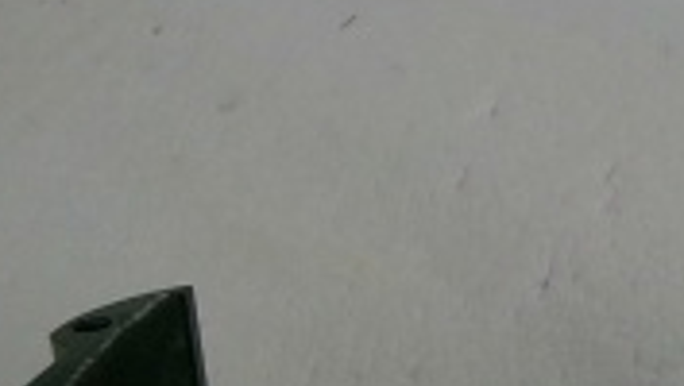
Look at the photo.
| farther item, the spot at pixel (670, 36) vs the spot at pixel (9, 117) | The spot at pixel (9, 117). |
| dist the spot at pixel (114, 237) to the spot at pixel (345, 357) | 2.2 inches. |
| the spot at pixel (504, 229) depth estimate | 6.1 inches. |
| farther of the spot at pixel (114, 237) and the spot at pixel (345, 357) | The spot at pixel (114, 237). |
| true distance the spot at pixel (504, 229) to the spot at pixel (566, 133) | 1.0 inches. |
